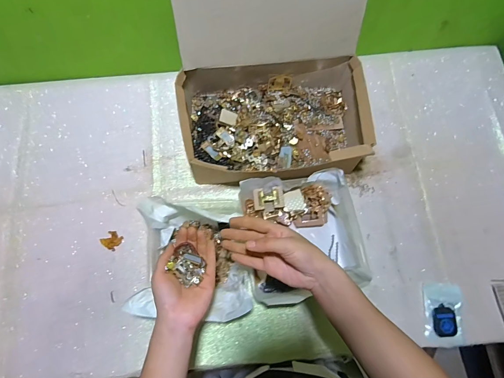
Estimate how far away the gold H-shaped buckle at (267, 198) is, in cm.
55.6
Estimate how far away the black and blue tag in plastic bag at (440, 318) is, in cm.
55.3
